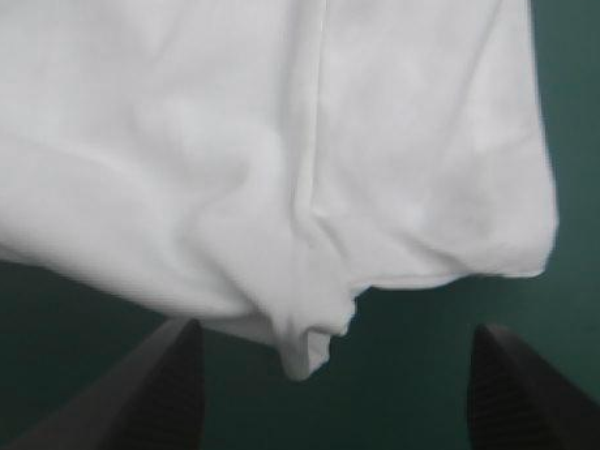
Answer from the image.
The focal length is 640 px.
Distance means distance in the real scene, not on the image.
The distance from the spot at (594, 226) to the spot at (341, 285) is 8.6 centimeters.
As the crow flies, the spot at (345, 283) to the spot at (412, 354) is 3.8 centimeters.
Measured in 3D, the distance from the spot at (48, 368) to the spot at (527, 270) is 17.2 centimeters.
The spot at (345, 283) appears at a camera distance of 21.0 centimeters.
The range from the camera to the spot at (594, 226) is 21.1 centimeters.
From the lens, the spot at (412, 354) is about 22.4 centimeters away.
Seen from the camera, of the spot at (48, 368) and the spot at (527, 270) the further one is the spot at (48, 368).
